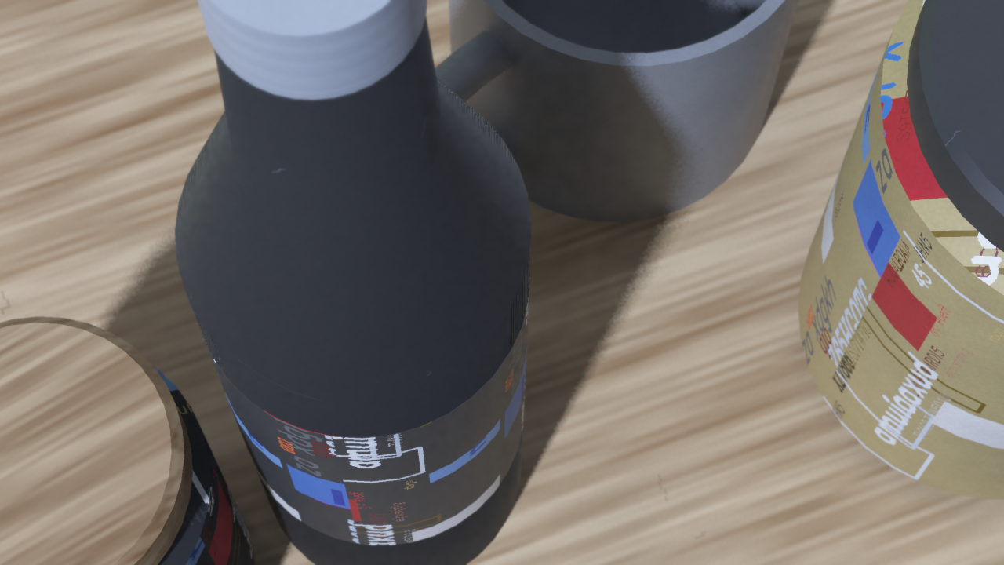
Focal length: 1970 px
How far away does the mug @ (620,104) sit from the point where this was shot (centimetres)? Its depth is about 42.5 cm.
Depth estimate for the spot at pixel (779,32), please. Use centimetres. 43.0 cm.
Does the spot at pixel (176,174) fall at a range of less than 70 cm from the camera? yep
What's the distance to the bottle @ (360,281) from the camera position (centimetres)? Approximately 30.1 cm.
